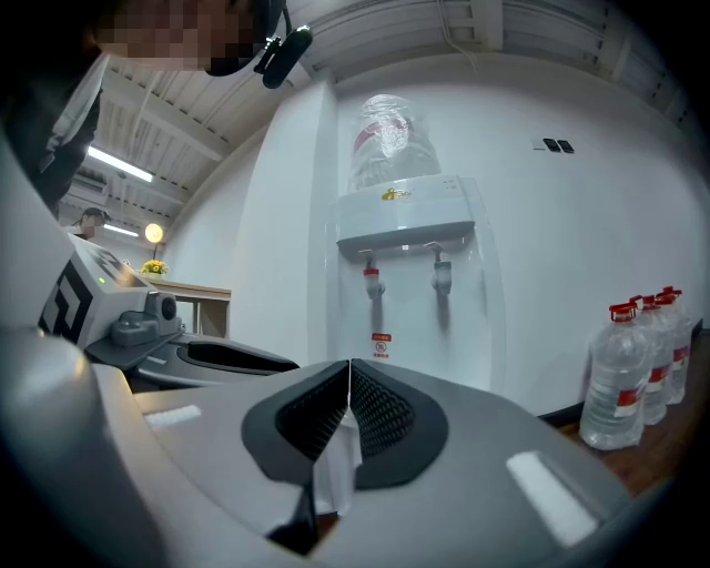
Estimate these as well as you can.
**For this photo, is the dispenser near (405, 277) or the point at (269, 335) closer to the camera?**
The dispenser near (405, 277)

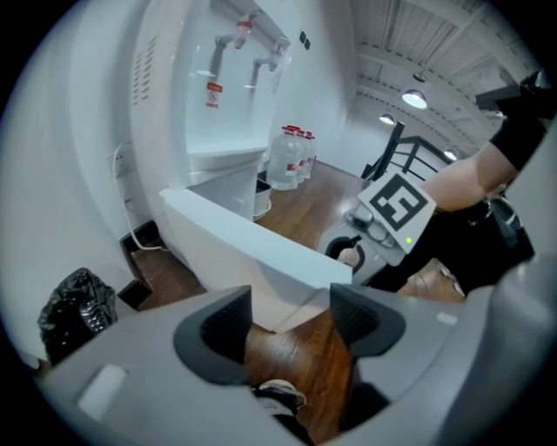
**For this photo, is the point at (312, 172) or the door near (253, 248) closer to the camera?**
The door near (253, 248)

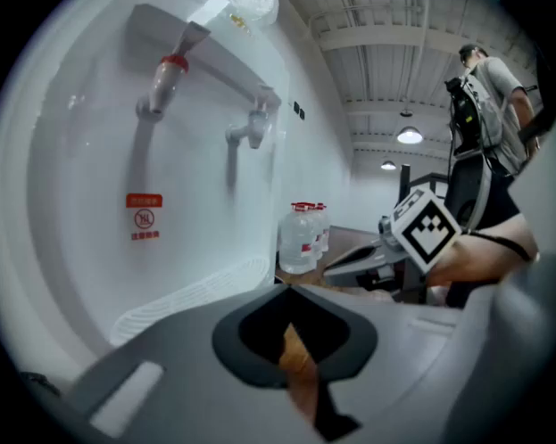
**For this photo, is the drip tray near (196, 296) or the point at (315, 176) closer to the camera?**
The drip tray near (196, 296)

